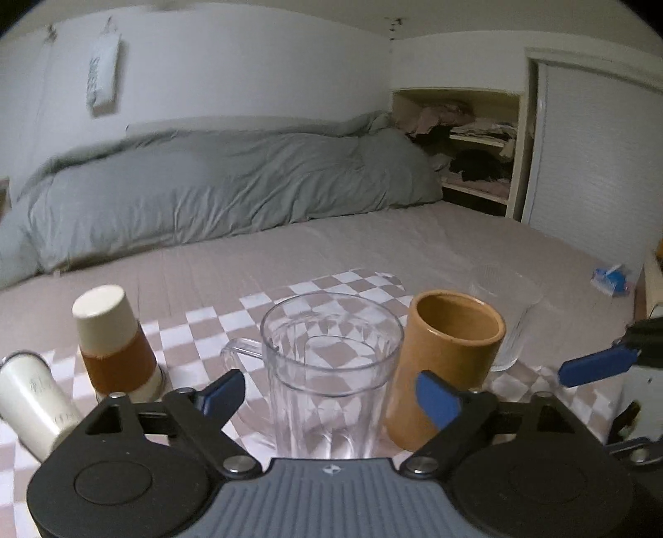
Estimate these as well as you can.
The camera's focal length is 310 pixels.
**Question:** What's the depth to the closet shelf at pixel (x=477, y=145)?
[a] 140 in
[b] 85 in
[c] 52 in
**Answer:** [c] 52 in

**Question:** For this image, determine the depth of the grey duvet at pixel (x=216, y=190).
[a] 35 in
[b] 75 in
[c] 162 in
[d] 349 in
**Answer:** [a] 35 in

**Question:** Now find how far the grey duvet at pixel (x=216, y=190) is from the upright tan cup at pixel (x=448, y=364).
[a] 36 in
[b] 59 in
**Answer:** [a] 36 in

